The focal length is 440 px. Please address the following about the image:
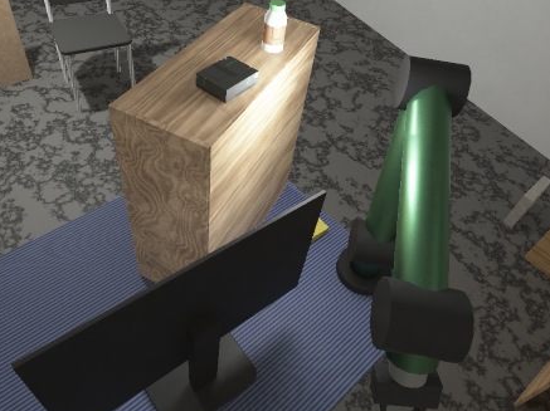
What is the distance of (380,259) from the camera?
3.522 ft

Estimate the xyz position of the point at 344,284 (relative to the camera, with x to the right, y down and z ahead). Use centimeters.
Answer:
(18.1, 20.8, 117.7)

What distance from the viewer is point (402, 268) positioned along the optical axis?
703 mm

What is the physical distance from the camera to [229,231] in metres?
0.996

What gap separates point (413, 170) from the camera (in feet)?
2.540

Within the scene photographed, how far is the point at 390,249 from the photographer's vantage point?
1062 millimetres

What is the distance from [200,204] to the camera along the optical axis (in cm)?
79.6

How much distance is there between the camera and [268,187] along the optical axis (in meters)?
1.175

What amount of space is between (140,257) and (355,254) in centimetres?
51.9

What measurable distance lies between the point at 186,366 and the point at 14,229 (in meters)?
1.718

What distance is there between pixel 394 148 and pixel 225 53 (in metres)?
0.410

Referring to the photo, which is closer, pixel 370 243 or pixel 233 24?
pixel 233 24

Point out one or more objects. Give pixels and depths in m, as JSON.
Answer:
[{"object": "box", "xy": [227, 78], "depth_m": 0.766}, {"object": "monitor", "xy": [174, 333], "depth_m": 0.746}, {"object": "bottle", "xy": [275, 27], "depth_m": 0.853}]

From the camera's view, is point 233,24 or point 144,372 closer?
point 144,372

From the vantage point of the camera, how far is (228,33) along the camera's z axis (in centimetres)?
92.7

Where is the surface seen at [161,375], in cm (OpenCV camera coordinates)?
(-21.3, 31.8, 83.4)

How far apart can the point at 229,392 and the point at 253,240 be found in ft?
1.425

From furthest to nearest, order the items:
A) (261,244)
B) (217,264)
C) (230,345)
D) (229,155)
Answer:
(230,345) → (229,155) → (261,244) → (217,264)
